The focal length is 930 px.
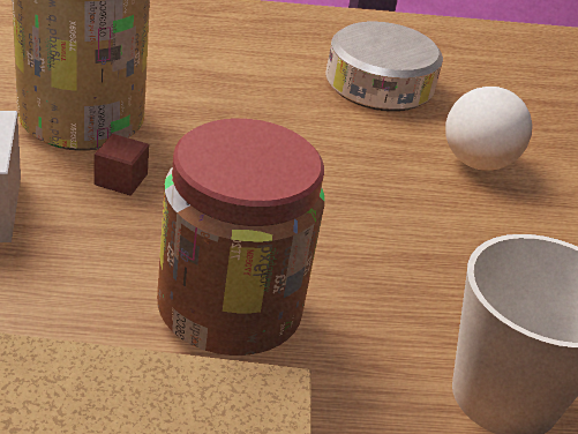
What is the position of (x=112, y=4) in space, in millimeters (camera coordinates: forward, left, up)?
(551, 105, 127)

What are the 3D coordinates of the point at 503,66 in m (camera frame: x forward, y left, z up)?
(0.789, -0.177, 0.124)

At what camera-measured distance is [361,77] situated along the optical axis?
690 mm

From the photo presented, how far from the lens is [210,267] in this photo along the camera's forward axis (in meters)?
0.445

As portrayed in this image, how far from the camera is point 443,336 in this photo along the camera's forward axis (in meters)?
0.521

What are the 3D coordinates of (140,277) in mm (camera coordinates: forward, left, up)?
(524, 84, -34)

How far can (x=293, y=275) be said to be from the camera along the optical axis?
0.460 meters

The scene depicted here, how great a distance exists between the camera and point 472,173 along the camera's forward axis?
655 millimetres

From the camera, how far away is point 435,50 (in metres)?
0.718

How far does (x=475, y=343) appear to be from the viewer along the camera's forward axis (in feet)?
1.464

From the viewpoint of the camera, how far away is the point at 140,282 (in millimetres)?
521

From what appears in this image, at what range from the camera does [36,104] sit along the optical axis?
0.592 metres

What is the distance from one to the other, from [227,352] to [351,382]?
0.215ft
